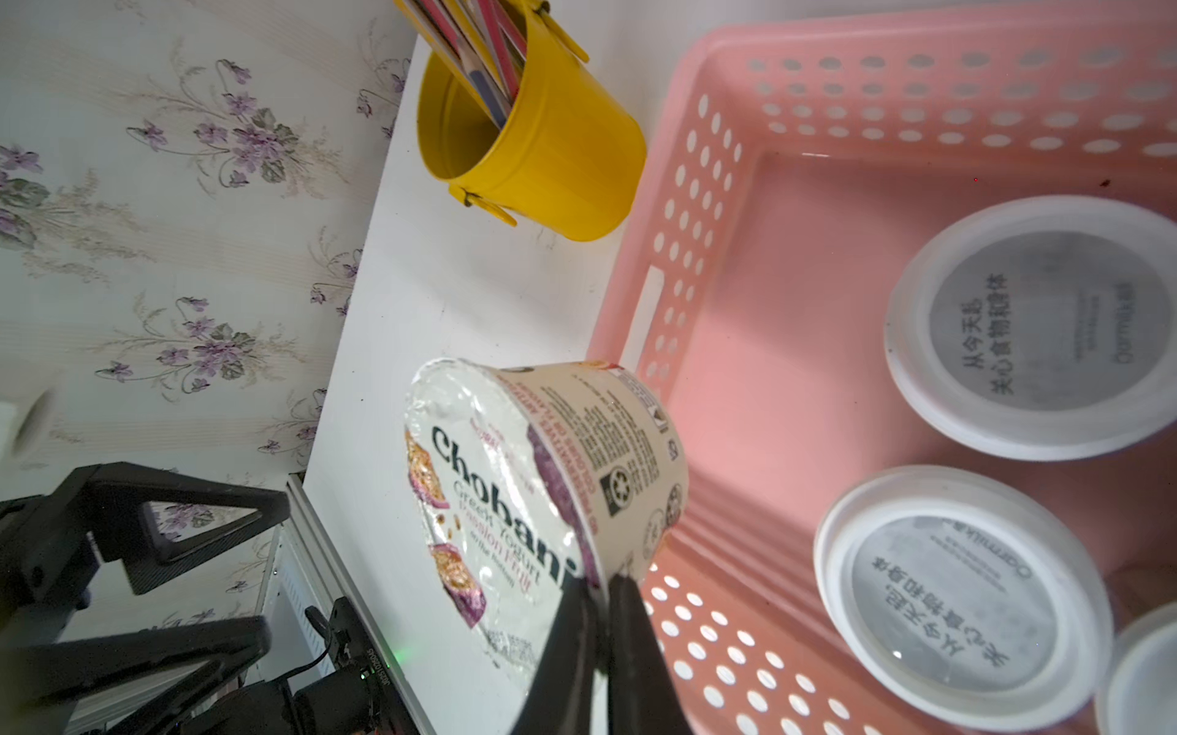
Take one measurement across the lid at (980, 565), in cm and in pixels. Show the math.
True size ≈ 6.7 cm
Edge pixels: (905, 700), (1021, 493)
Size in the image = √((1021 − 905)² + (700 − 493)²) = 237 px
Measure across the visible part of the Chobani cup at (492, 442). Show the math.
True size ≈ 7.5 cm
Edge pixels: (421, 368), (617, 573)
Size in the image = √((617 − 421)² + (573 − 368)²) = 284 px
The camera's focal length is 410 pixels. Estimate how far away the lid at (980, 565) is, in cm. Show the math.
Distance = focal length × true size ÷ size in the image = 410 × 6.7 ÷ 237 = 11.6 cm
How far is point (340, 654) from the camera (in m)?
0.459
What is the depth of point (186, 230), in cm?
43.4
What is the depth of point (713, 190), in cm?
21.8
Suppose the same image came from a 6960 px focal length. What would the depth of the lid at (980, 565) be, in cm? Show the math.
Distance = focal length × true size ÷ size in the image = 6960 × 6.7 ÷ 237 = 196.8 cm
